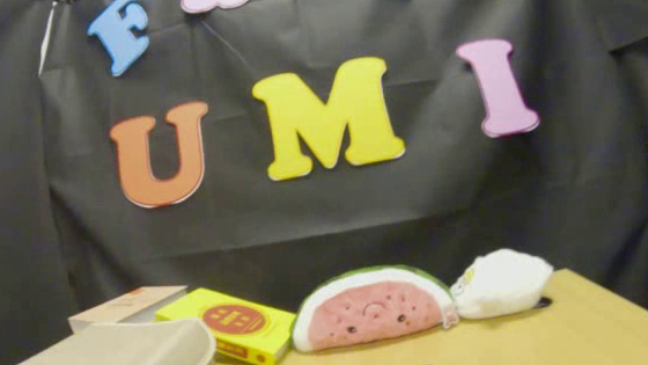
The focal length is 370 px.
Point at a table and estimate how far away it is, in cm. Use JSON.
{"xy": [627, 360], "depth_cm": 32.0}
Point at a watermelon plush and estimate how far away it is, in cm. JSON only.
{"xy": [374, 311], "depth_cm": 60.3}
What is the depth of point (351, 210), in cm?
93.6
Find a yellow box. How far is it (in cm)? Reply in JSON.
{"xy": [228, 326], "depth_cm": 61.2}
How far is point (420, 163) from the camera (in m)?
0.91
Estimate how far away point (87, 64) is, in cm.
98.9
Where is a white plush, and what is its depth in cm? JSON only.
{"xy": [502, 283], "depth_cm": 58.1}
